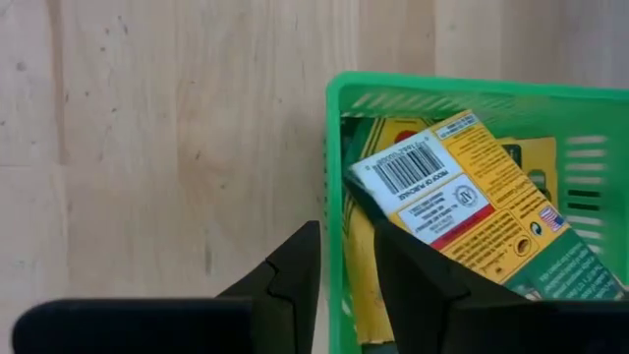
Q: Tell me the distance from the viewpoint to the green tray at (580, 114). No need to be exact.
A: 15 centimetres from the camera.
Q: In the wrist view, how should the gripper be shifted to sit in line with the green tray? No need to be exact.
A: Shift 12 centimetres to the right and 3 centimetres up.
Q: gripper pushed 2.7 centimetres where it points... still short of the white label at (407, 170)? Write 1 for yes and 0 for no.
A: 0
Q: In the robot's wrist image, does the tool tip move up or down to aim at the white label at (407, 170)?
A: Looks like up.
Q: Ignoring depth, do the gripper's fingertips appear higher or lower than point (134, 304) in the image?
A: The gripper's fingertips are higher in the image.
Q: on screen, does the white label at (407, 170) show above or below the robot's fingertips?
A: The white label at (407, 170) appears above the robot's fingertips in the picture.
